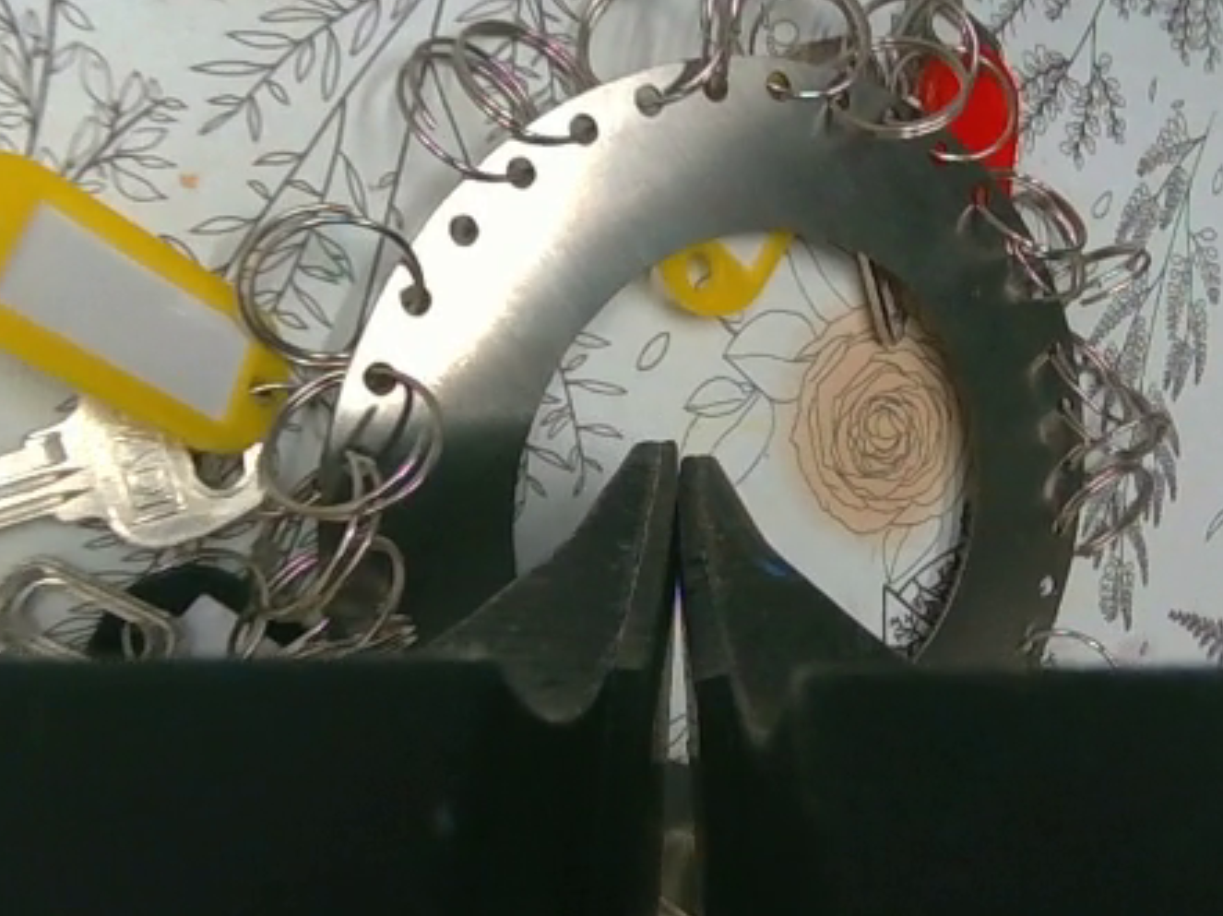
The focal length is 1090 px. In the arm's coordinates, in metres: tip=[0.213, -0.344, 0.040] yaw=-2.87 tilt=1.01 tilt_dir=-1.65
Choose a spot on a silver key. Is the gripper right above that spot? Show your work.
Silver key: pixel (103, 469)
Where the gripper would land: (611, 463)
Error right in the picture ~ -0.069 m
Error up in the picture ~ 0.001 m
Picture right, in the arm's axes = (cos(yaw), sin(yaw)) = (cos(-2.87), sin(-2.87)) = (-0.963, -0.268)
Picture up, in the arm's axes = (-sin(yaw), cos(yaw)) = (0.268, -0.963)
Move = error right * picture right + error up * picture up = -0.069 * (-0.963, -0.268) + 0.001 * (0.268, -0.963) = (0.067, 0.018) m
Goal = tip + move = (0.213, -0.344) + (0.067, 0.018) = (0.280, -0.326) m
Length of the move = sqrt(0.067**2 + 0.018**2) = 0.069 m
Lined up (within 0.02 m)? 0.069 >= 0.02, so no
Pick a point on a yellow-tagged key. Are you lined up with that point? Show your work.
Yellow-tagged key: pixel (59, 283)
Where the gripper would land: (611, 463)
Error right in the picture ~ -0.075 m
Error up in the picture ~ 0.023 m
Picture right, in the arm's axes = (cos(yaw), sin(yaw)) = (cos(-2.87), sin(-2.87)) = (-0.963, -0.268)
Picture up, in the arm's axes = (-sin(yaw), cos(yaw)) = (0.268, -0.963)
Move = error right * picture right + error up * picture up = -0.075 * (-0.963, -0.268) + 0.023 * (0.268, -0.963) = (0.078, -0.002) m
Goal = tip + move = (0.213, -0.344) + (0.078, -0.002) = (0.291, -0.346) m
Length of the move = sqrt(0.078**2 + (-0.002)**2) = 0.078 m
Lined up (within 0.02 m)? 0.078 >= 0.02, so no
